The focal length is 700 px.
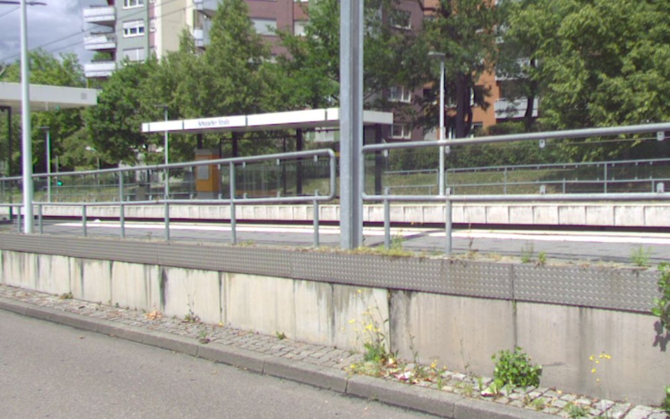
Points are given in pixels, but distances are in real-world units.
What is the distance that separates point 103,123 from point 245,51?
1221cm

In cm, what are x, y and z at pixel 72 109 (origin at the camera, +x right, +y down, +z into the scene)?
(-531, -200, 1457)

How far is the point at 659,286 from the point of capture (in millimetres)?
4138

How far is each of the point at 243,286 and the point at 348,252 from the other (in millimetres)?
1536

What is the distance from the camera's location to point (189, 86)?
38.7m

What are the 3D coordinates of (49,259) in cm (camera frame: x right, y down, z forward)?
(-410, 70, 1043)

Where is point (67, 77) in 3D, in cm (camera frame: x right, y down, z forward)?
(-2807, -1356, 7536)

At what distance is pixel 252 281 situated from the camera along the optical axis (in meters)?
7.01

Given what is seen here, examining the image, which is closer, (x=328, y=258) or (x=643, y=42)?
(x=328, y=258)

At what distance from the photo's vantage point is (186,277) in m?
7.83

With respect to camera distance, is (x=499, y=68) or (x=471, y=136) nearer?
(x=471, y=136)

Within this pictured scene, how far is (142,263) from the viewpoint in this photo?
8.46 metres

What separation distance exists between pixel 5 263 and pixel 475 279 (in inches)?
359

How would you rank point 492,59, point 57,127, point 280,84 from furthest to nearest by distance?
point 57,127 → point 280,84 → point 492,59

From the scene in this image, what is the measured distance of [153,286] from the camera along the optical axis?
8359 mm

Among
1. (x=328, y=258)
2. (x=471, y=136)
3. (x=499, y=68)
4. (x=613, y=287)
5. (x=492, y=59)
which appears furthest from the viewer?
(x=499, y=68)

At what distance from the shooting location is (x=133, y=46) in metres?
71.5

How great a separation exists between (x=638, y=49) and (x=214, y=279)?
62.1 ft

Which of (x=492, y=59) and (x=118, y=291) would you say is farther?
(x=492, y=59)

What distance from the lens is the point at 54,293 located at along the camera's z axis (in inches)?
410

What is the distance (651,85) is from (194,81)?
27949 mm

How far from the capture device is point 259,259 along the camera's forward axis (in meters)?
6.89

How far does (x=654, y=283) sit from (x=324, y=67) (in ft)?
131
